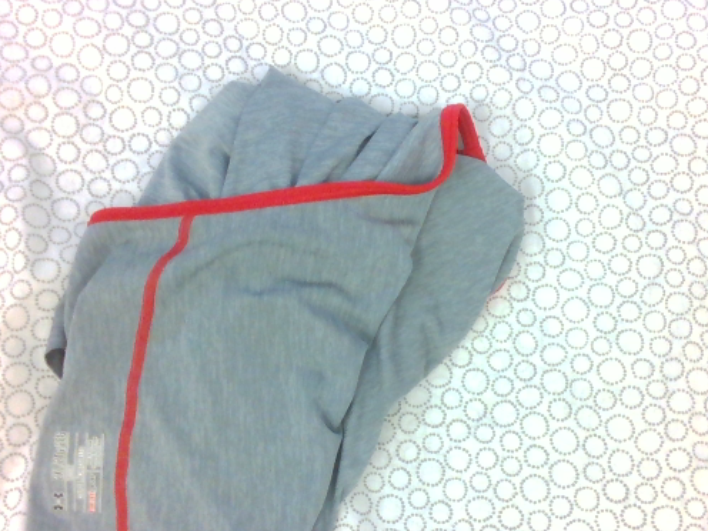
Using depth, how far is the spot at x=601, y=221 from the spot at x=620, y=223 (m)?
0.007m

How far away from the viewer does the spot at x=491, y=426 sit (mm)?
340mm

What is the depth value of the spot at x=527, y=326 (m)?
0.343m

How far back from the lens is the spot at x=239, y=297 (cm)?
32.3cm

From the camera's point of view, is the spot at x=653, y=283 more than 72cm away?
no

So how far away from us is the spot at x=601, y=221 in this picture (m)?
0.346m

